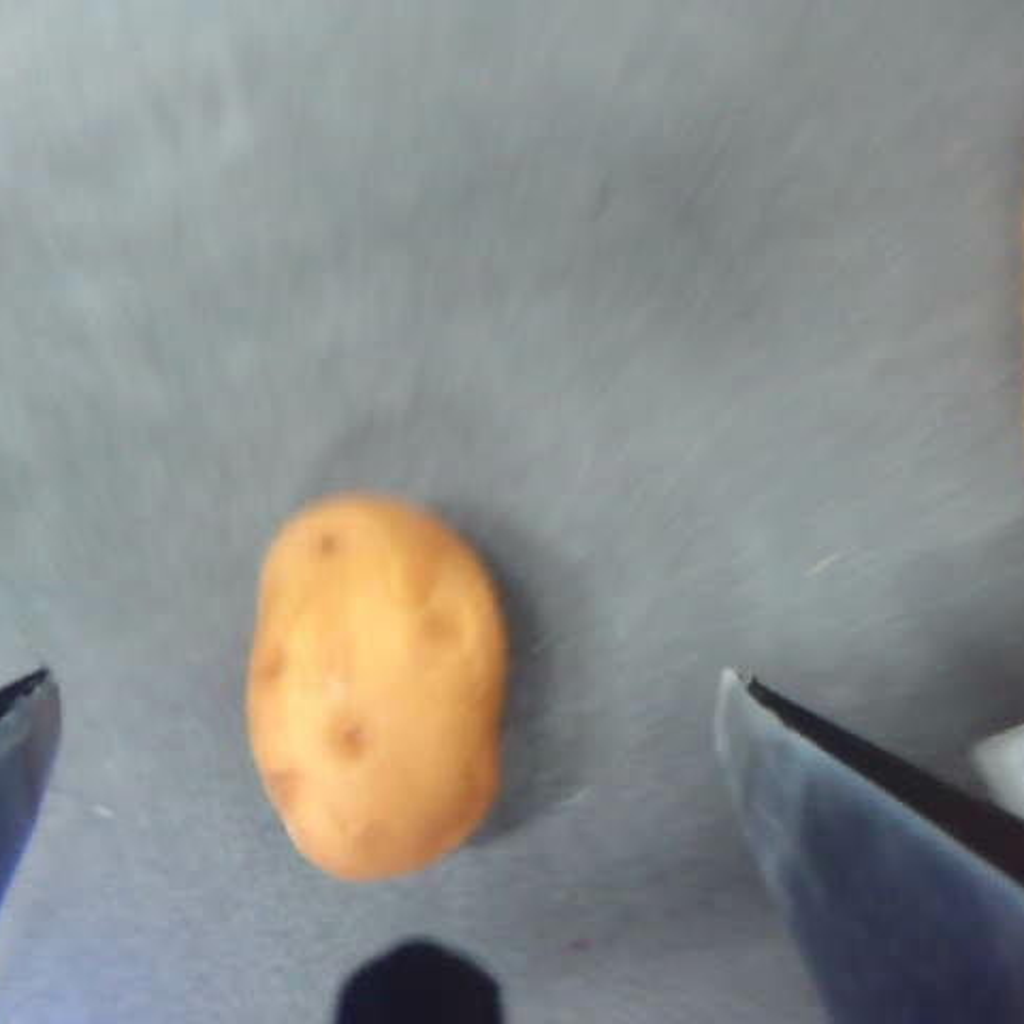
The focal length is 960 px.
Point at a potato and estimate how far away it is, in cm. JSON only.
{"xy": [376, 681], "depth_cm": 21.1}
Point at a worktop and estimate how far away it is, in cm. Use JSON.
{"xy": [604, 321], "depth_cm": 28.8}
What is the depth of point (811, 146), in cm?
29.9
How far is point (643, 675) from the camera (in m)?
0.26
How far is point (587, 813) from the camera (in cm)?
25.0
